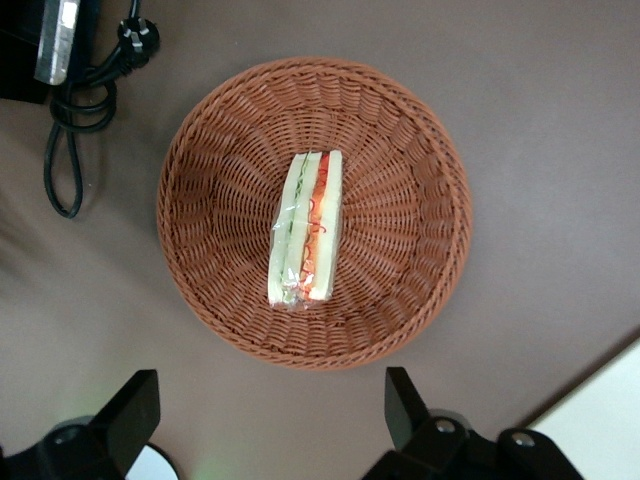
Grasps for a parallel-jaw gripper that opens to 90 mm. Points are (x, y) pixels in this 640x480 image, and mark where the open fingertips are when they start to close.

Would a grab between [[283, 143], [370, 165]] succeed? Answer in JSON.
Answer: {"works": false, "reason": "slips"}

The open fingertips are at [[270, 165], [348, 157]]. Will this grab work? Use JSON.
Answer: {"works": false, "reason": "slips"}

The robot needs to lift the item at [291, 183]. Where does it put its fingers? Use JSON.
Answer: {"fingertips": [[259, 248], [347, 245]]}

